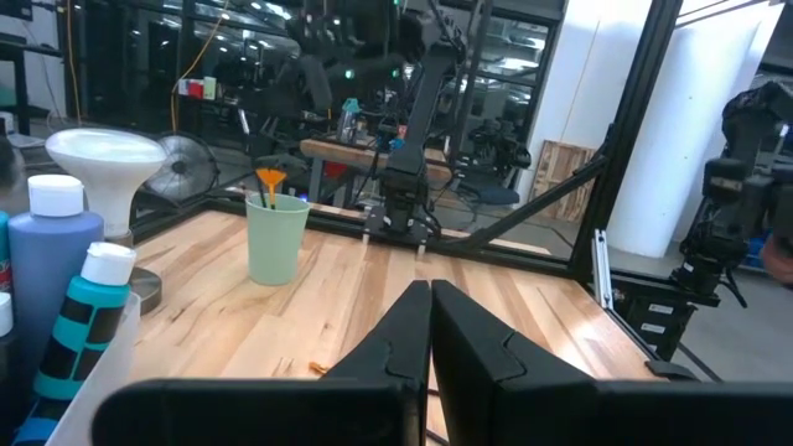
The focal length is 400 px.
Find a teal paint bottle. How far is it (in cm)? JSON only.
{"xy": [97, 292], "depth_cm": 25.1}
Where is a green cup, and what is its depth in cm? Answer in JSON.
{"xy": [276, 227], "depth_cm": 49.4}
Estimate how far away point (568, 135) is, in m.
4.459
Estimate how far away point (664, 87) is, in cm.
349.9
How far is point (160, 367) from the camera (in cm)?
34.7
